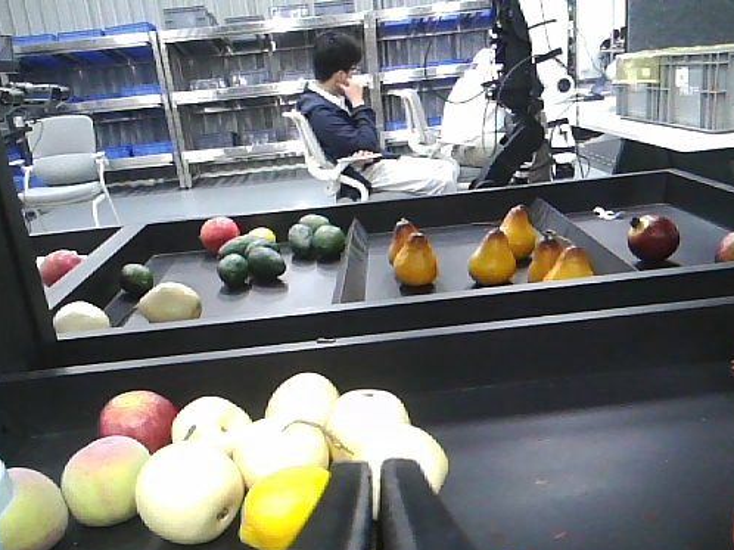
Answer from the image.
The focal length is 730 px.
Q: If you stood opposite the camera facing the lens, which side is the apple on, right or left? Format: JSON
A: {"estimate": "left"}
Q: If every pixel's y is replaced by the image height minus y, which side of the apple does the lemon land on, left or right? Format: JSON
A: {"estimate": "left"}
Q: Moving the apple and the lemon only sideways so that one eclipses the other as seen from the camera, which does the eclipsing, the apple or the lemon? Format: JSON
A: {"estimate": "the lemon"}
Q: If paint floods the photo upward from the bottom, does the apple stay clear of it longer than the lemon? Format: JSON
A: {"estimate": "yes"}
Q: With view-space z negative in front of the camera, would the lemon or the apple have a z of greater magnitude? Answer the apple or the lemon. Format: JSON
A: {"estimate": "the apple"}
